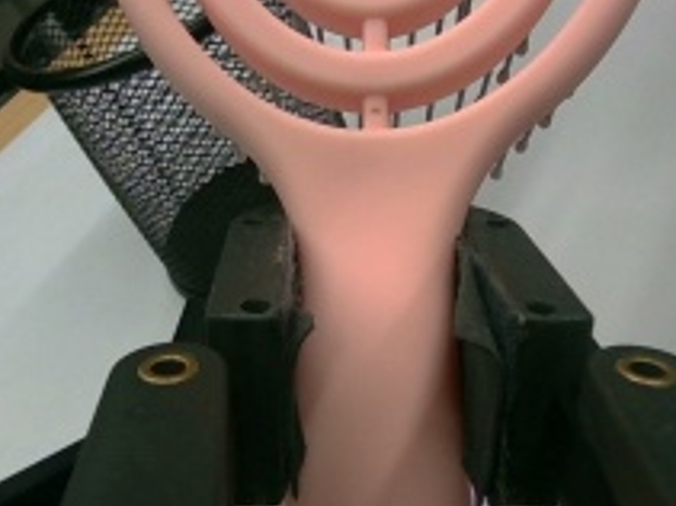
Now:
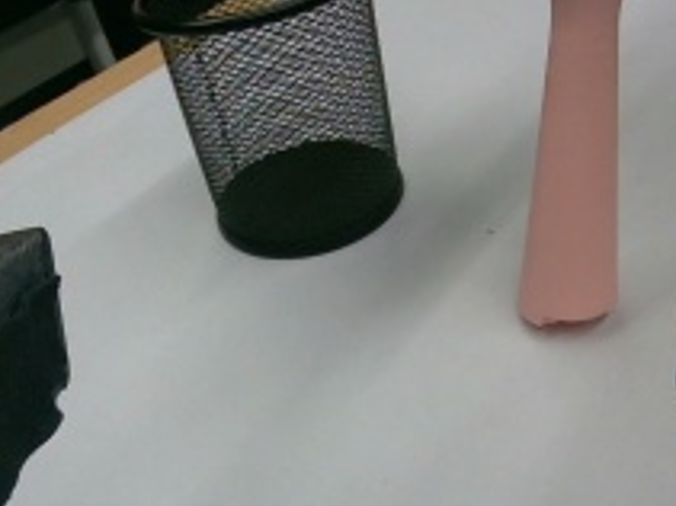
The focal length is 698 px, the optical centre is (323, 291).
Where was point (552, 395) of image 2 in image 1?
hidden
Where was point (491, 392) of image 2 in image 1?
hidden
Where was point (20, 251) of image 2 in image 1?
on the gripper
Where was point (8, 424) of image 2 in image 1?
on the gripper
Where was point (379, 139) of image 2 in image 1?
hidden
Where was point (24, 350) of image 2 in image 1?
on the gripper
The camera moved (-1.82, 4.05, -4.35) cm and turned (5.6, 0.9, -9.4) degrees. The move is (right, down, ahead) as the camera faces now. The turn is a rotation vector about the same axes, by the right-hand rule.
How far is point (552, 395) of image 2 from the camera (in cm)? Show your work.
Match in image 1: hidden, so can't triangulate
Depth by eye ~ 20.6 cm
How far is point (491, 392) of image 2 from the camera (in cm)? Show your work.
Match in image 1: hidden, so can't triangulate
Depth by eye ~ 21.1 cm
